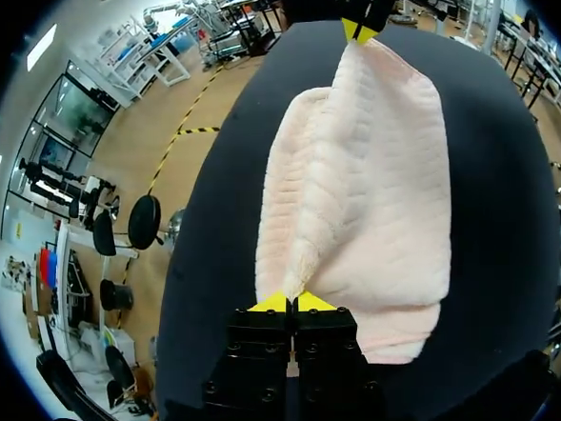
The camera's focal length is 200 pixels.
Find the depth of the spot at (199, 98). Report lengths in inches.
About 68.3 in.
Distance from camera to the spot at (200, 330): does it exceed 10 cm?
Yes
